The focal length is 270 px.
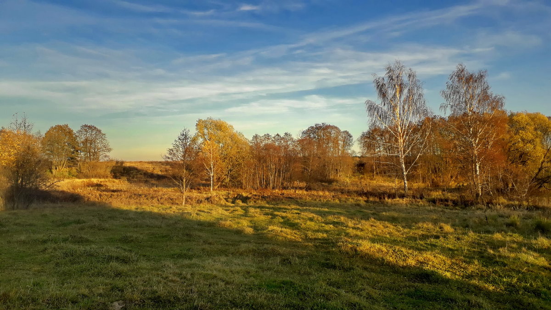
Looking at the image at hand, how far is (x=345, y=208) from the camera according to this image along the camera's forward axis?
22000mm

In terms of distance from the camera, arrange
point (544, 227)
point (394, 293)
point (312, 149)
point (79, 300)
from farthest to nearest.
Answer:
point (312, 149)
point (544, 227)
point (394, 293)
point (79, 300)

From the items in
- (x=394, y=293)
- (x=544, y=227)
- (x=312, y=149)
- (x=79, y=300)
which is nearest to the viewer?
(x=79, y=300)

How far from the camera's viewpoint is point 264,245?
10828 mm

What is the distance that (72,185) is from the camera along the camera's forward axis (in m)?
36.2

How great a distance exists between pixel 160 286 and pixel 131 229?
31.9 feet

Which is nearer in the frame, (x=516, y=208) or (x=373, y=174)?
(x=516, y=208)

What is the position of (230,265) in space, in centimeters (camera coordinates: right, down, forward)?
(-129, 318, 789)

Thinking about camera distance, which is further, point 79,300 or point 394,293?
point 394,293

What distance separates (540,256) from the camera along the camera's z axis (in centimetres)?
844

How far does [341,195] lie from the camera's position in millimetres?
28609

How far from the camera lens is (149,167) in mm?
65375

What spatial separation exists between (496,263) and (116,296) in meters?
9.90

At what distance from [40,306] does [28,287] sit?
1221 millimetres

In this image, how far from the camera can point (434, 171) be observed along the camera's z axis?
38844 millimetres

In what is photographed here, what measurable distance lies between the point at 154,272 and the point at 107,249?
3.24 meters

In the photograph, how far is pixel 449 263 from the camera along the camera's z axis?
8195 millimetres

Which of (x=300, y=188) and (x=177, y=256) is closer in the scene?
(x=177, y=256)

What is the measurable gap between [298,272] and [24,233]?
39.1 feet

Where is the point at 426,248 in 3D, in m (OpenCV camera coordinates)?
(5.55, 3.42, 10.05)

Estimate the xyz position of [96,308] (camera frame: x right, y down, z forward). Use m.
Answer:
(-3.01, 2.58, 4.60)

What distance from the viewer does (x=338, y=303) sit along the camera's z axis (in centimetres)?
527

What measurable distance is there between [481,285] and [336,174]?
42.8m
